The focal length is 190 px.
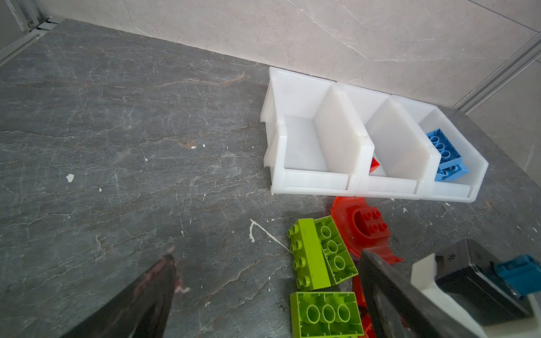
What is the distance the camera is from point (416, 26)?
473 millimetres

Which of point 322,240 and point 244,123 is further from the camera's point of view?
point 244,123

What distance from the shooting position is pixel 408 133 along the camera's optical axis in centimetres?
30.7

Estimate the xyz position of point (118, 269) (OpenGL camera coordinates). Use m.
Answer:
(-0.138, -0.092, -0.171)

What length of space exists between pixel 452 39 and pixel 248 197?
67.2 cm

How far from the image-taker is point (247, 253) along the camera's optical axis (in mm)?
208

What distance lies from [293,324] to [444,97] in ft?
2.655

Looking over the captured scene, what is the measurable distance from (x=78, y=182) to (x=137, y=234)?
8.8 centimetres

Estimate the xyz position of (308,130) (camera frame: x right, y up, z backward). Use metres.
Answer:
(0.072, 0.054, -0.356)

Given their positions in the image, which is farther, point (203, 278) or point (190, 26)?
point (190, 26)

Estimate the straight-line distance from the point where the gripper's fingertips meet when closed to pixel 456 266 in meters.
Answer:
0.116

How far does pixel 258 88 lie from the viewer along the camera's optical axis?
0.396 m

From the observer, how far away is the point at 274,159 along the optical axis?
0.239m

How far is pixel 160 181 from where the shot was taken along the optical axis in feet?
0.749

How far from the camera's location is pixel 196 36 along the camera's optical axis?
437 millimetres

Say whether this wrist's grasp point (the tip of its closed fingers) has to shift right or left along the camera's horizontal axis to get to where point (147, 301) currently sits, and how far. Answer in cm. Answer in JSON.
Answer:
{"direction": "left", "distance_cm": 4.7}

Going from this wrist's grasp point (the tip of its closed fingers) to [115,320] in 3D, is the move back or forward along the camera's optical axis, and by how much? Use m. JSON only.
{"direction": "back", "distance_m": 0.036}

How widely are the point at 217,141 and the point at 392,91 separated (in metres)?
0.595

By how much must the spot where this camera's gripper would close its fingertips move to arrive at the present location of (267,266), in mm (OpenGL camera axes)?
(-2, -56, -112)

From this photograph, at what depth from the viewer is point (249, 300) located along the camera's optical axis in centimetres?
18.4

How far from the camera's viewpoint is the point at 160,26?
416mm

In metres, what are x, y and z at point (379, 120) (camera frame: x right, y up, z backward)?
(0.211, 0.073, -0.366)

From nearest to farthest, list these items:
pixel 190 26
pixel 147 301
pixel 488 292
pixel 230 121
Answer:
pixel 147 301 → pixel 488 292 → pixel 230 121 → pixel 190 26

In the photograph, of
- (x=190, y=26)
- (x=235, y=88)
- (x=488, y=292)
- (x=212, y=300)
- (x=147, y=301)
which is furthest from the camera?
(x=190, y=26)

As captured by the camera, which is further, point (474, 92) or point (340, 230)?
point (474, 92)

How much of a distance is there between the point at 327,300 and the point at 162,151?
0.829 ft

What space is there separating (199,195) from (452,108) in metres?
0.839
